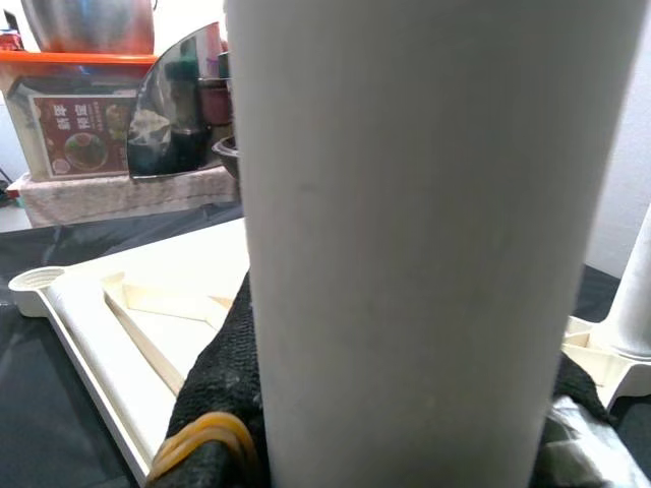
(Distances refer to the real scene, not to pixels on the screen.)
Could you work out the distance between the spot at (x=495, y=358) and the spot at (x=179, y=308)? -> 0.398 m
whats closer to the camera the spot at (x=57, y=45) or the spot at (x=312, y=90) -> the spot at (x=312, y=90)
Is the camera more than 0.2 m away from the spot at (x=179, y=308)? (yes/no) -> yes
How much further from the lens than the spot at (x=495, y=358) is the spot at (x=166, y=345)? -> 0.305 m
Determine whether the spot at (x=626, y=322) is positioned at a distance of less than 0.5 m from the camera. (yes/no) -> yes
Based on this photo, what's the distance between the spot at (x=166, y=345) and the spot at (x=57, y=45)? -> 0.945 m
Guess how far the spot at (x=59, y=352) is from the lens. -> 0.393 m
